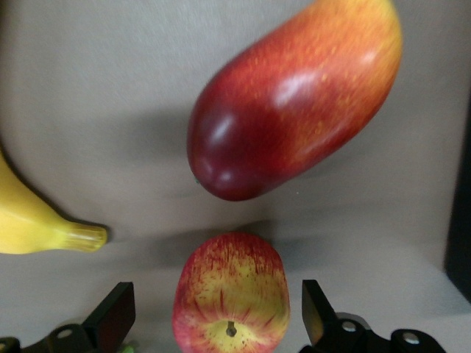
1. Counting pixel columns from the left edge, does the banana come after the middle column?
no
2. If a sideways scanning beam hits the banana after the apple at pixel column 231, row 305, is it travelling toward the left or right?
left
